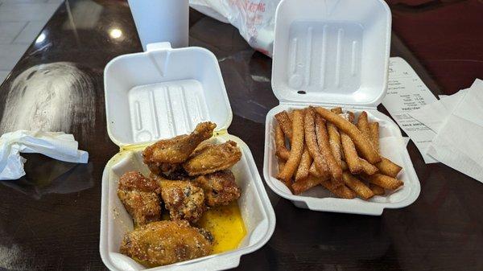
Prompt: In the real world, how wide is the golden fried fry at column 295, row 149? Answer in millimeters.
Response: Close to 11 millimeters.

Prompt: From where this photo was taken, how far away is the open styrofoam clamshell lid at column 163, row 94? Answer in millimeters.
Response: Somewhere near 573 millimeters.

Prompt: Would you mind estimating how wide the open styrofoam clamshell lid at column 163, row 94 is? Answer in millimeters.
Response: 140 millimeters or so.

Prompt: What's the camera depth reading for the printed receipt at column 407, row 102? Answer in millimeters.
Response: Close to 591 millimeters.

